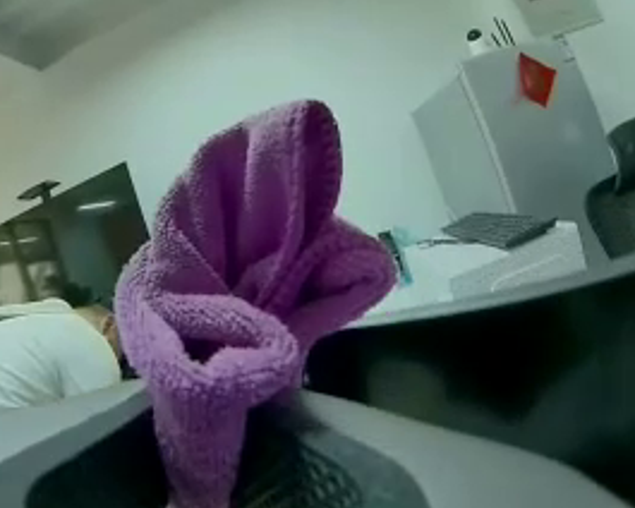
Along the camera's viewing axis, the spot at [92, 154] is 168 cm out.
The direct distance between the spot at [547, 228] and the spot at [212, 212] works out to 76 cm.
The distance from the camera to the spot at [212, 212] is 10 cm.
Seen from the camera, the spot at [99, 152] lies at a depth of 168 cm.
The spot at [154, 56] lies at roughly 161 cm from the camera.
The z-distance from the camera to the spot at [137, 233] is 139 cm.
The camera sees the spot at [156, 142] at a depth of 167 cm.
